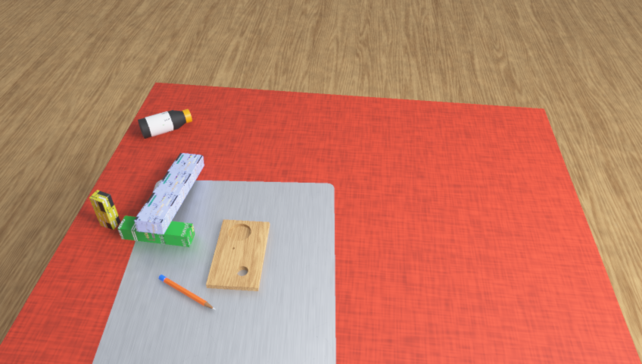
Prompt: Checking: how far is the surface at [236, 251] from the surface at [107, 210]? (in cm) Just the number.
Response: 24.1

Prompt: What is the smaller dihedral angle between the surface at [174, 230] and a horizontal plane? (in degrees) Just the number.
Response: 1

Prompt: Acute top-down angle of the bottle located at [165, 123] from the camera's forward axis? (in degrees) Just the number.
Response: 60

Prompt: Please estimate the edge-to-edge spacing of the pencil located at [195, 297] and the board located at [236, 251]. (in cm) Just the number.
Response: 2.1

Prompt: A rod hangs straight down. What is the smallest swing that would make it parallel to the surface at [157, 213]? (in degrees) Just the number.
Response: 81

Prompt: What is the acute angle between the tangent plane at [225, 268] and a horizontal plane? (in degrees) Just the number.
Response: 0

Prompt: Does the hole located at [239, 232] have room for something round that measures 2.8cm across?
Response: yes

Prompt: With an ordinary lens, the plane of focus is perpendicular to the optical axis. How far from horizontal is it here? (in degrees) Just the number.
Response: 46

